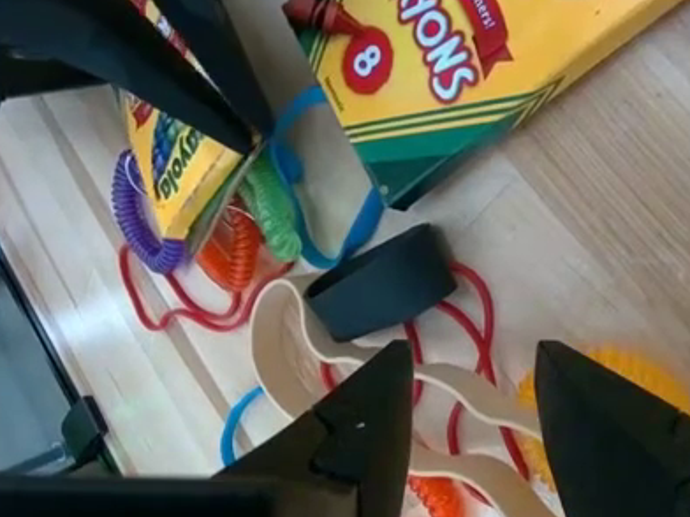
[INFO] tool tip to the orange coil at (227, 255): 5.6 inches
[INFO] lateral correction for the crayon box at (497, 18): right: 0.3 inches
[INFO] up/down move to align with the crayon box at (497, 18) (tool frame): up: 2.5 inches
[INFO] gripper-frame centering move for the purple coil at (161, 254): left: 4.9 inches, down: 1.1 inches
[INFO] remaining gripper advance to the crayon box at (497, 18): 1.9 inches
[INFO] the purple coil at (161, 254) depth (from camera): 9.9 inches
